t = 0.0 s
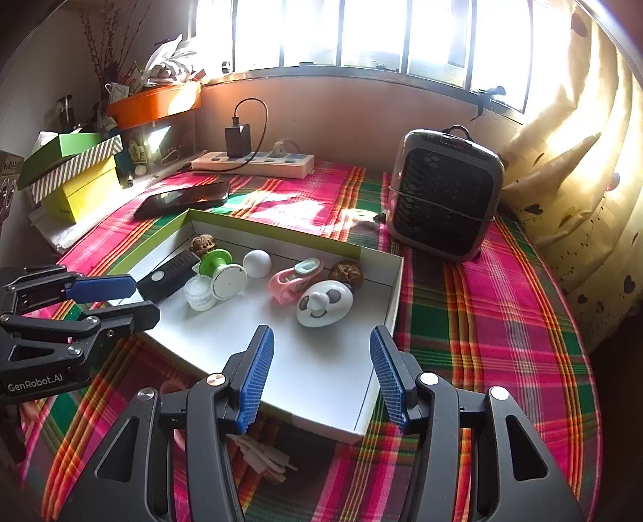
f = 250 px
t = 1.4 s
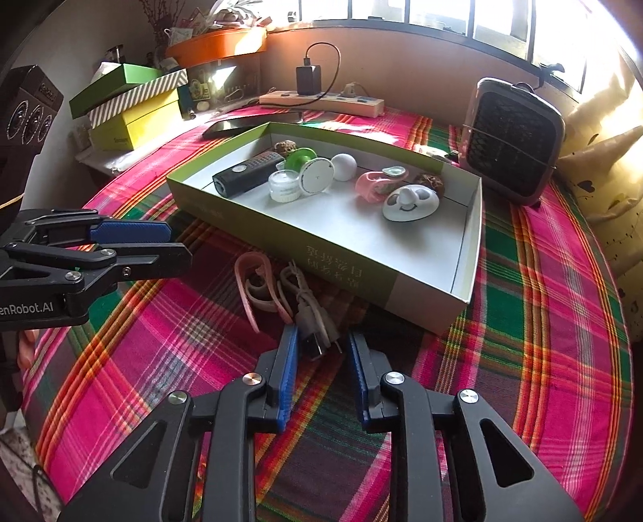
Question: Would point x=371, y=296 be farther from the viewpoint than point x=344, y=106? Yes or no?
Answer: no

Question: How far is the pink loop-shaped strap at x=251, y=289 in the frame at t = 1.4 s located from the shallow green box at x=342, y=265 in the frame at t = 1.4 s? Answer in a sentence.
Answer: The estimated distance from the shallow green box at x=342, y=265 in the frame at t = 1.4 s to the pink loop-shaped strap at x=251, y=289 in the frame at t = 1.4 s is 5.3cm.

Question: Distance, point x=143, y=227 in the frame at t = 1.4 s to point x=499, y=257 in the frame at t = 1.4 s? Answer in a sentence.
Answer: The vector from point x=143, y=227 in the frame at t = 1.4 s to point x=499, y=257 in the frame at t = 1.4 s has a length of 26.9cm.

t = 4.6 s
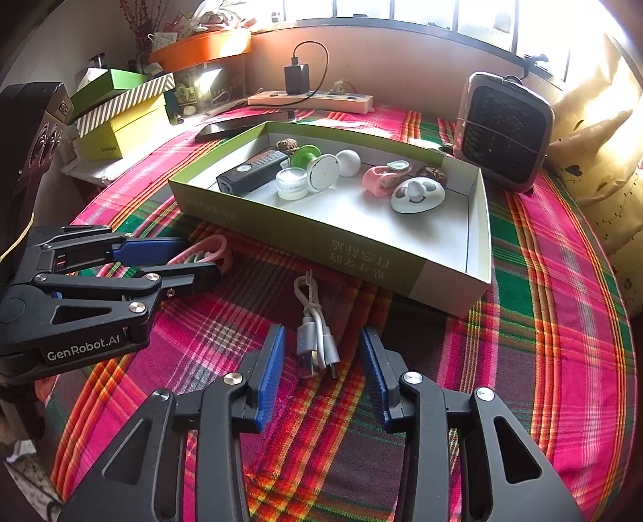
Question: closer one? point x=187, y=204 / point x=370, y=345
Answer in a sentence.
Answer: In the comparison between point x=187, y=204 and point x=370, y=345, the closer to the camera is point x=370, y=345.

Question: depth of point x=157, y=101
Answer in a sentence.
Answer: From where the picture was taken, point x=157, y=101 is about 35.1cm away.

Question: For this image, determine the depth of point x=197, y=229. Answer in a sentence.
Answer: Point x=197, y=229 sits 18.6cm from the camera.

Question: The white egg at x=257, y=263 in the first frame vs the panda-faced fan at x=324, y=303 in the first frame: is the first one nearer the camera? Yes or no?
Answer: no

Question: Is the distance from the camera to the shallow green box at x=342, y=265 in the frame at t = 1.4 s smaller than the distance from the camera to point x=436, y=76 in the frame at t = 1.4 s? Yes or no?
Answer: yes

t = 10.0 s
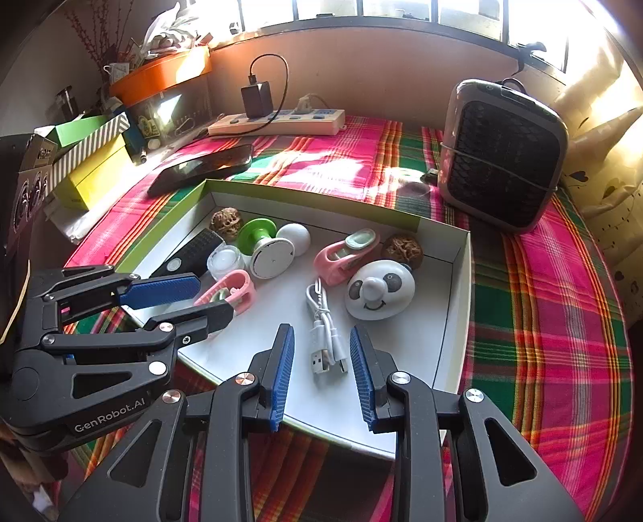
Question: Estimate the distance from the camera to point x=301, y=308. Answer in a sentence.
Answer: Looking through the camera, point x=301, y=308 is about 16.3cm away.

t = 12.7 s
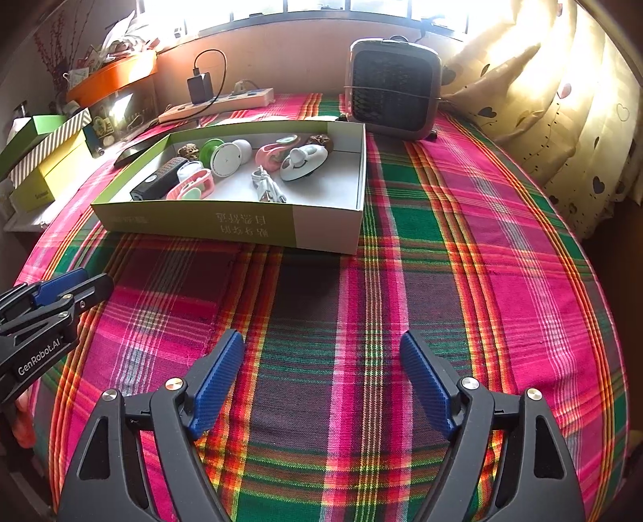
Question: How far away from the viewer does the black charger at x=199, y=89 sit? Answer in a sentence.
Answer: The camera sees the black charger at x=199, y=89 at a depth of 36.2cm.

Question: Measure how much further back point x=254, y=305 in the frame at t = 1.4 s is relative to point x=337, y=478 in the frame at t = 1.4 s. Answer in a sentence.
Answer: The additional distance from the camera to point x=254, y=305 in the frame at t = 1.4 s, beyond point x=337, y=478 in the frame at t = 1.4 s, is 5.2cm.

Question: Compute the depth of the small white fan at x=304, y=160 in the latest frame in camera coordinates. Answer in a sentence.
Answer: Seen from the camera, the small white fan at x=304, y=160 in the latest frame lies at a depth of 19.0cm.

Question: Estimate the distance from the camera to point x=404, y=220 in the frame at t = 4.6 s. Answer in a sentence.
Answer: From the lens, point x=404, y=220 in the frame at t = 4.6 s is about 18.5cm away.

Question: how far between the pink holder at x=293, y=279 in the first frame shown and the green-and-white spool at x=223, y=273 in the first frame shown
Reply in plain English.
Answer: Straight-line distance, the pink holder at x=293, y=279 in the first frame shown to the green-and-white spool at x=223, y=273 in the first frame shown: 5.6cm.

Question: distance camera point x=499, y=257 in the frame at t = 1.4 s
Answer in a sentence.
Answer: Point x=499, y=257 in the frame at t = 1.4 s sits 16.6cm from the camera.

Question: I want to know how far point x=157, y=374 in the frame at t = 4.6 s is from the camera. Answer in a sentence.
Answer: Point x=157, y=374 in the frame at t = 4.6 s has a depth from the camera of 11.2cm.

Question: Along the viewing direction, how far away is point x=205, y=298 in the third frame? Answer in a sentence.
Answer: The depth of point x=205, y=298 in the third frame is 14.5cm.

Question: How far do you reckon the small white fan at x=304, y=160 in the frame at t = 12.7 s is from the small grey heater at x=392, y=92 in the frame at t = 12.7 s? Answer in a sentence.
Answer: Taking depth into account, the small white fan at x=304, y=160 in the frame at t = 12.7 s and the small grey heater at x=392, y=92 in the frame at t = 12.7 s are 15.8cm apart.

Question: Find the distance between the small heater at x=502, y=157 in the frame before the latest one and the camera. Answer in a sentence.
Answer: The small heater at x=502, y=157 in the frame before the latest one lies at roughly 14.8cm from the camera.

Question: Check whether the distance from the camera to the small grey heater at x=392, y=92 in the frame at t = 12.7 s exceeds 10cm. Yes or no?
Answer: yes

